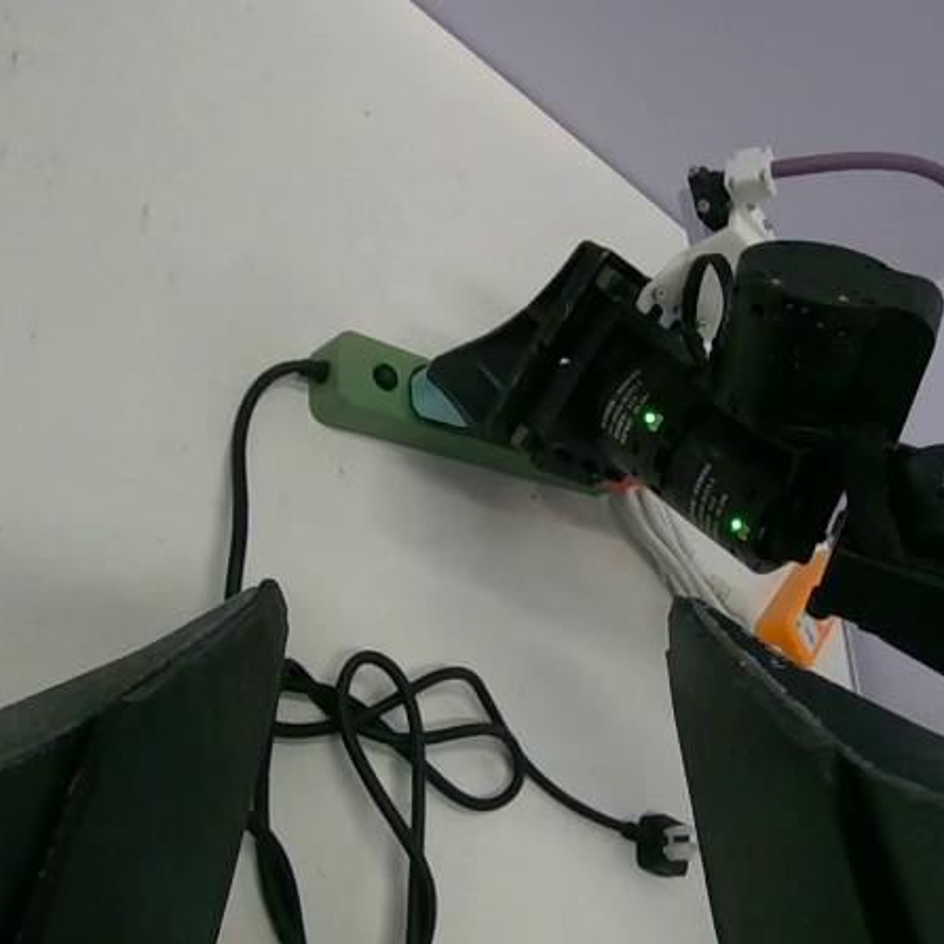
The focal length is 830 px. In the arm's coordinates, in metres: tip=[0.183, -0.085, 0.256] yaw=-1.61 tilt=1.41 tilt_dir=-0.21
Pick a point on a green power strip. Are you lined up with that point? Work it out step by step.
Green power strip: pixel (364, 400)
Spot straight below the gripper: (20, 760)
Offset right in the image ≈ 0.112 m
Offset up in the image ≈ 0.199 m
Image right, in the arm's axes = (cos(yaw), sin(yaw)) = (cos(-1.61), sin(-1.61)) = (-0.039, -0.999)
Image up, in the arm's axes = (-sin(yaw), cos(yaw)) = (0.999, -0.039)
Move = offset right × image right + offset up × image up = 0.112 × (-0.039, -0.999) + 0.199 × (0.999, -0.039) = (0.194, -0.120) m
Target = tip + move = (0.183, -0.085) + (0.194, -0.120) = (0.377, -0.205) m
Distance to move = √(0.194² + (-0.120)²) = 0.228 m
Lined up (within 0.02 m)? 0.228 ≥ 0.02, so no
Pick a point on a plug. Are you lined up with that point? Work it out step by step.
Plug: pixel (664, 843)
Spot straight below the gripper: (20, 760)
Offset right in the image ≈ 0.379 m
Offset up in the image ≈ -0.007 m
Image right, in the arm's axes = (cos(yaw), sin(yaw)) = (cos(-1.61), sin(-1.61)) = (-0.039, -0.999)
Image up, in the arm's axes = (-sin(yaw), cos(yaw)) = (0.999, -0.039)
Move = offset right × image right + offset up × image up = 0.379 × (-0.039, -0.999) + (-0.007) × (0.999, -0.039) = (-0.022, -0.378) m
Target = tip + move = (0.183, -0.085) + (-0.022, -0.378) = (0.161, -0.463) m
Distance to move = √((-0.022)² + (-0.378)²) = 0.379 m
Lined up (within 0.02 m)? 0.379 ≥ 0.02, so no
